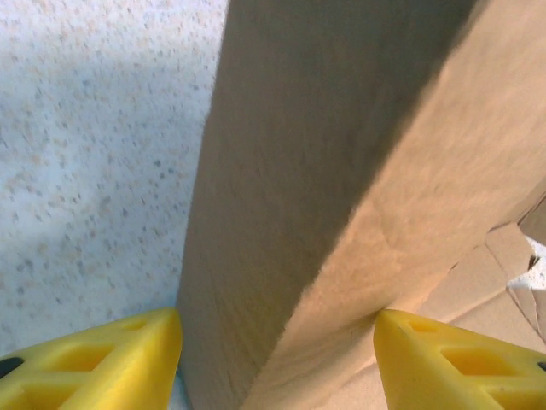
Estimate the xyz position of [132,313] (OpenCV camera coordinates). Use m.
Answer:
(-0.064, 0.049, 0.151)

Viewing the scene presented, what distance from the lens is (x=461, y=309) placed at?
23.7cm

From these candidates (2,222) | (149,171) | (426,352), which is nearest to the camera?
(426,352)

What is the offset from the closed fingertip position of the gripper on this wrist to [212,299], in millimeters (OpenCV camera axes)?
(-19, -6, 5)

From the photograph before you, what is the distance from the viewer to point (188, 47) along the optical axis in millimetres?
264

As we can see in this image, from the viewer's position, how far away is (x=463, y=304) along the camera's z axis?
0.240m

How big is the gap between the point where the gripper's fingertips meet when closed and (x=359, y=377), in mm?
115

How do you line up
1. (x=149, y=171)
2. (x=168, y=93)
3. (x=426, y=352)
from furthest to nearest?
1. (x=168, y=93)
2. (x=149, y=171)
3. (x=426, y=352)

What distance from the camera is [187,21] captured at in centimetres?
28.0

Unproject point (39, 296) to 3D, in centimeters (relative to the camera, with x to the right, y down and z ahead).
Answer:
(-9.8, 3.9, 13.9)

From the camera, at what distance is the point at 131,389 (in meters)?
0.065

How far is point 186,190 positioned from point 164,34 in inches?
5.68

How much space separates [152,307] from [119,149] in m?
0.092

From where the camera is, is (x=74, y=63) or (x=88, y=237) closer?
(x=88, y=237)

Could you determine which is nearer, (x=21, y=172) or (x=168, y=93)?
(x=21, y=172)

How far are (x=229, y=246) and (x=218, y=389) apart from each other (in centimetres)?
5.8

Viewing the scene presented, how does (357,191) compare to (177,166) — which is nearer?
(357,191)

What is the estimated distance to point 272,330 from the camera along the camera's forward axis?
2.91 inches

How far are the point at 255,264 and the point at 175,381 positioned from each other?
102mm

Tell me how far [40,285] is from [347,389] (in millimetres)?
156

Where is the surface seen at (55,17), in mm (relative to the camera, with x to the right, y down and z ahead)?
(-145, -125, 220)

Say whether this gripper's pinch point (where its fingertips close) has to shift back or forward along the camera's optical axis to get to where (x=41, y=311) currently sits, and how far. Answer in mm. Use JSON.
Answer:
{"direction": "forward", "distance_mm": 43}

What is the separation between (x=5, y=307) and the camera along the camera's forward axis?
0.132 meters

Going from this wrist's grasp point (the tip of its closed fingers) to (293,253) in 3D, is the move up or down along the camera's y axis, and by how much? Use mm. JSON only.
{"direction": "up", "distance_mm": 25}

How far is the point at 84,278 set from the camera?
0.149 m

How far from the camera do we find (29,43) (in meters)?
0.201

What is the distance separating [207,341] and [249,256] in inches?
1.93
